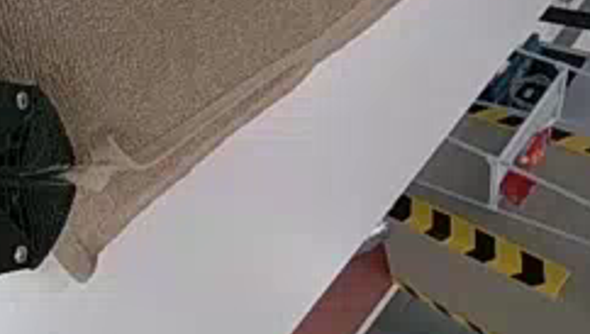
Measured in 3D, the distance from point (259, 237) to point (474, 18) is 30.1 centimetres.
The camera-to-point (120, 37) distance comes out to 23.4 centimetres.
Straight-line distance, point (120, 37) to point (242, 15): 7.3 centimetres.
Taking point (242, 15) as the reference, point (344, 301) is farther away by 237.2 centimetres.
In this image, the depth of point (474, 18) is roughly 51.1 centimetres.
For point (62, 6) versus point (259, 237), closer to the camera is point (62, 6).
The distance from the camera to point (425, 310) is 383.7 centimetres.
